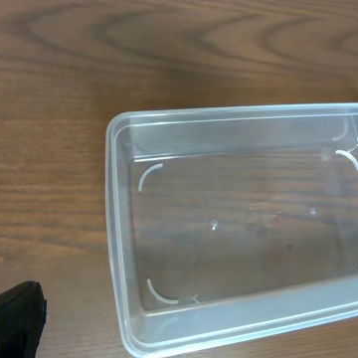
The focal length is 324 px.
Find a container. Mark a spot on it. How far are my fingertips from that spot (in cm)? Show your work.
Where the fingertips would meet: pixel (216, 294), depth ≈ 9.5 cm
Container: pixel (116, 229), depth ≈ 23.6 cm
Ahead = object depth − fingertip depth = 23.6 − 9.5 = 14.1 cm
Right of the fingertips ≈ -7.5 cm
Down from the fingertips ≈ 0.3 cm
Distance = √(ahead² + right² + down²) = √(14.1² + (-7.5)² + 0.3²) = 16.0 cm
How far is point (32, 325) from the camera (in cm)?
8.8
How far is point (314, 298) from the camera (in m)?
0.335
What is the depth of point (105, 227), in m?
0.328
